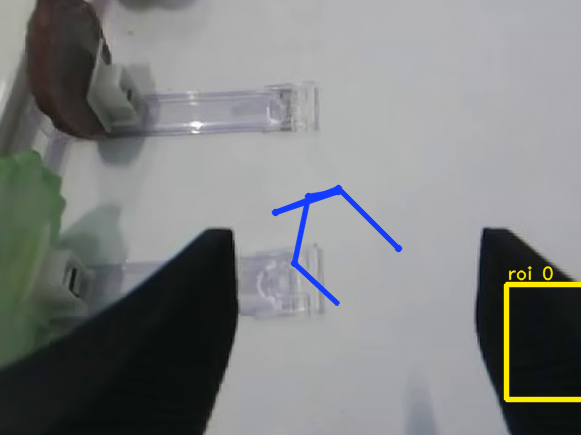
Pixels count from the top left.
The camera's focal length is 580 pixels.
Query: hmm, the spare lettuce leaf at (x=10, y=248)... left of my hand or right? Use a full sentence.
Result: The side of the gripper that the spare lettuce leaf at (x=10, y=248) is on is the left.
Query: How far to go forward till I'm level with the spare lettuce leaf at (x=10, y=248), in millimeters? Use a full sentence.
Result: Projected onto the approach axis, the distance from the fingertips to the spare lettuce leaf at (x=10, y=248) comes to 126 mm.
